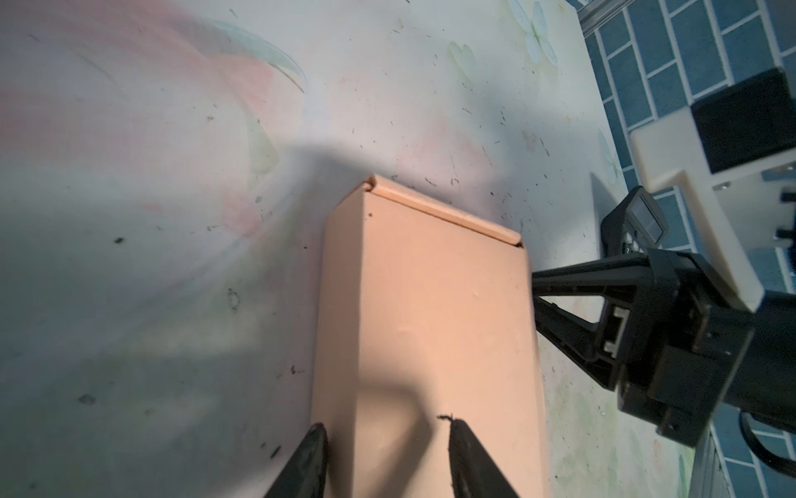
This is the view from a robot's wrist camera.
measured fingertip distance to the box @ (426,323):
4cm.
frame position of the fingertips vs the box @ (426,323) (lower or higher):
Lower.
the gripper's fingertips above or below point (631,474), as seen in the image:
Above.
